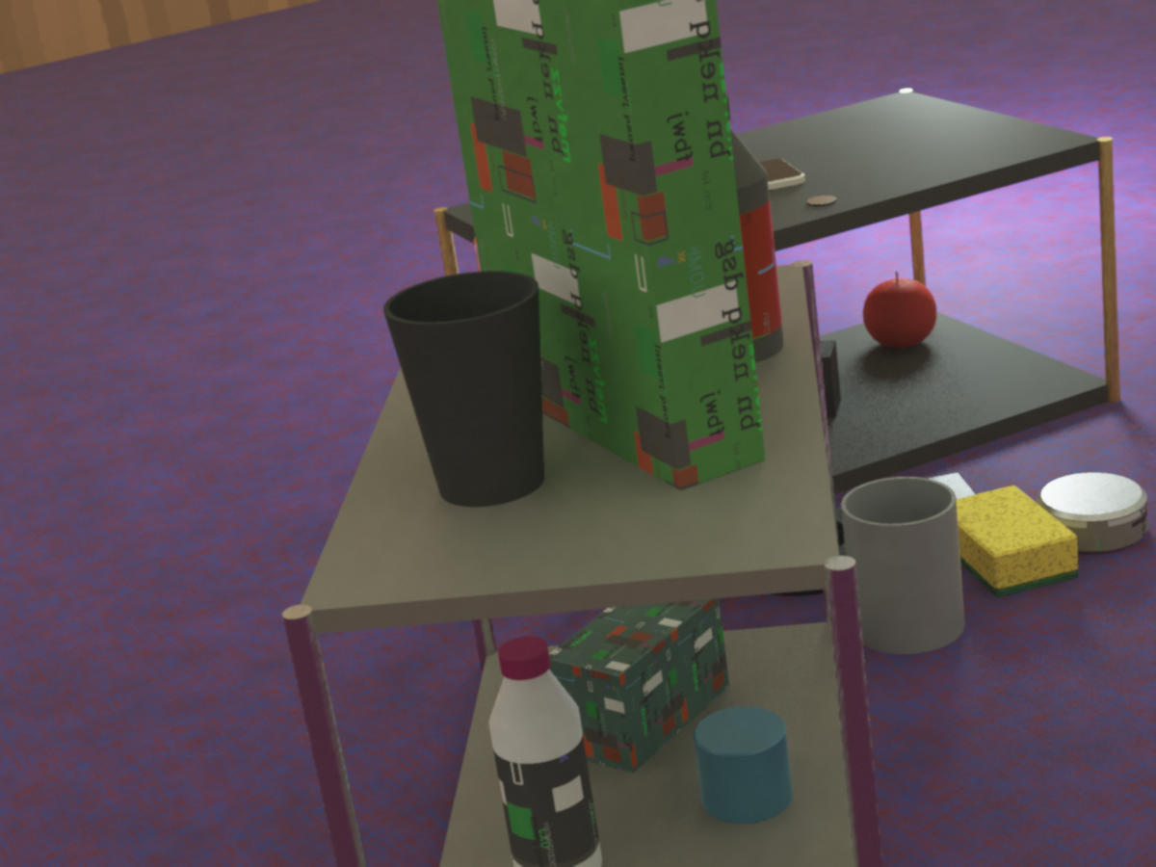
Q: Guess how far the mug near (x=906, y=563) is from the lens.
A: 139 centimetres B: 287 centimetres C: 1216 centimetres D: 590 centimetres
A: A: 139 centimetres
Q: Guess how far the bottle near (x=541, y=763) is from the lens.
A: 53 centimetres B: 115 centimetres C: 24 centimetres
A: B: 115 centimetres
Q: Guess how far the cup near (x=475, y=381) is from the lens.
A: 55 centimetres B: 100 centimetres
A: B: 100 centimetres
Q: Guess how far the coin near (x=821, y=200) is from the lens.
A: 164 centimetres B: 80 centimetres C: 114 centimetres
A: A: 164 centimetres
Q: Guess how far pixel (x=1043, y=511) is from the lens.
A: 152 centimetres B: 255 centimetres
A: A: 152 centimetres
